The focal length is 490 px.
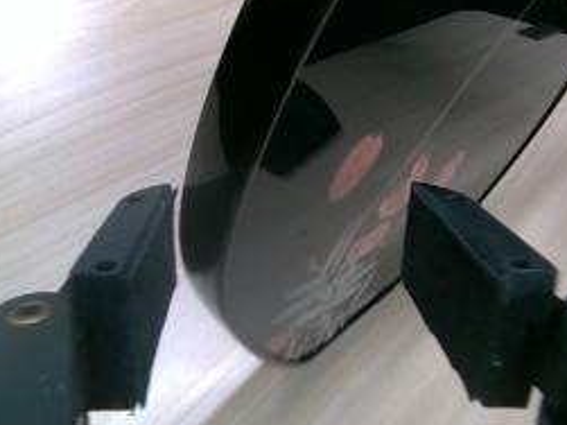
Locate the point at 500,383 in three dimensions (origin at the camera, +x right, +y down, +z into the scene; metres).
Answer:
(0.032, 0.025, 0.077)

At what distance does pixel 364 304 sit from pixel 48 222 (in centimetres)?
13.6

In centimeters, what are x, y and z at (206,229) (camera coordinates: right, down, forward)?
(-1.5, 0.3, 9.2)

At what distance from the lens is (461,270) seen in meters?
0.082

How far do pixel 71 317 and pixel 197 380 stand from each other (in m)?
0.125

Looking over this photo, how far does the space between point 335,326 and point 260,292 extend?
0.083 m

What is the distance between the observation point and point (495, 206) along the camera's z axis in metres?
0.281

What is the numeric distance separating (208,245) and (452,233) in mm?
44

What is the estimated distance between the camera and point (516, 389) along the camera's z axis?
7.7 centimetres

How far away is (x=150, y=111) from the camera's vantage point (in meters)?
0.246

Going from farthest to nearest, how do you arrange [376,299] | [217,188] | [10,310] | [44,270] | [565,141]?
1. [565,141]
2. [376,299]
3. [44,270]
4. [217,188]
5. [10,310]

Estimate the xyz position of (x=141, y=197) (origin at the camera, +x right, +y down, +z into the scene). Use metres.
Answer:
(-0.028, -0.003, 0.095)

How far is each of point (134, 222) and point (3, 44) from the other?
8.61 inches

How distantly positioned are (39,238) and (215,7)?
195mm

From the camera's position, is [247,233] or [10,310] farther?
[247,233]

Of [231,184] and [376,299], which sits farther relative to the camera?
[376,299]

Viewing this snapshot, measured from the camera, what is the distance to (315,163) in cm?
9.6

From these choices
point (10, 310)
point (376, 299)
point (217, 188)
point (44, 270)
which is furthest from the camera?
point (376, 299)

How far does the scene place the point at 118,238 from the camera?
0.258ft

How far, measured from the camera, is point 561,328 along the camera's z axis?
2.74 inches

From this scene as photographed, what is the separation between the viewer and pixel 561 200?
300mm

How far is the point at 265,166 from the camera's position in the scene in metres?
0.085
